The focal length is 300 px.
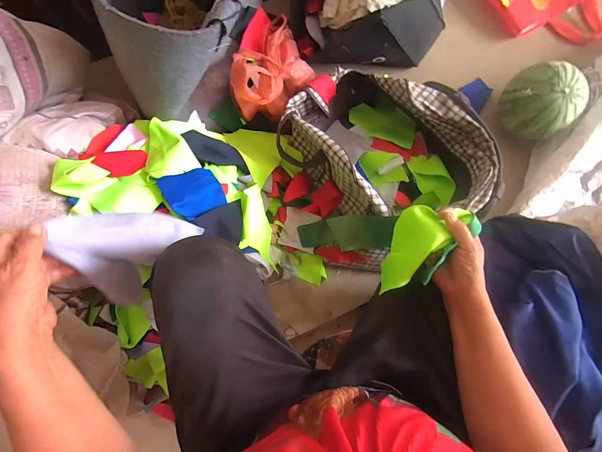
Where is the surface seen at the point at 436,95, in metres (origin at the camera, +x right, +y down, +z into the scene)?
(0.282, -0.271, 0.622)

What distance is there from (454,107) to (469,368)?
0.498 meters

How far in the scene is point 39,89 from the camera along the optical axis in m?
0.558

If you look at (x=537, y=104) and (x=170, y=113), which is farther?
(x=537, y=104)

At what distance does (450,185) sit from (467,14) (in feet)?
2.027

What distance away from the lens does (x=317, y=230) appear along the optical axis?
69.6 cm

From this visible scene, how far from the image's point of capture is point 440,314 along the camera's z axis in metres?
0.428

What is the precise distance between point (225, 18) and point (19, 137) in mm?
448

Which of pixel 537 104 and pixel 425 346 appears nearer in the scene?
pixel 425 346

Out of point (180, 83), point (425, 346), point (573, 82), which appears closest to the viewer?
point (425, 346)

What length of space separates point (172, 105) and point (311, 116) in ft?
1.049

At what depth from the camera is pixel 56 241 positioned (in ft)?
1.064

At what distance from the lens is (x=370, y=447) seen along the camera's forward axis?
24.3 centimetres

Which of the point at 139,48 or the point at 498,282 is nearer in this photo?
the point at 139,48

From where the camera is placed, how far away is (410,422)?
0.892 ft

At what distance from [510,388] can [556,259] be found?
364 mm

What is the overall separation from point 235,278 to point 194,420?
0.154 meters

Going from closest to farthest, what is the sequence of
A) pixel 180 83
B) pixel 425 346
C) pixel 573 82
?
pixel 425 346, pixel 180 83, pixel 573 82

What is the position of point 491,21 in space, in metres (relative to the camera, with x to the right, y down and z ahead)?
(0.557, -0.599, 0.872)

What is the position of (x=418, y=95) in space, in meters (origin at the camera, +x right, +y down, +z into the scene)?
(0.246, -0.273, 0.626)

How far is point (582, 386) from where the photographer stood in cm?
46.6

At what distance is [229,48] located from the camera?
70.3 cm

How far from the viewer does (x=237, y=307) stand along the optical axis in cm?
32.1
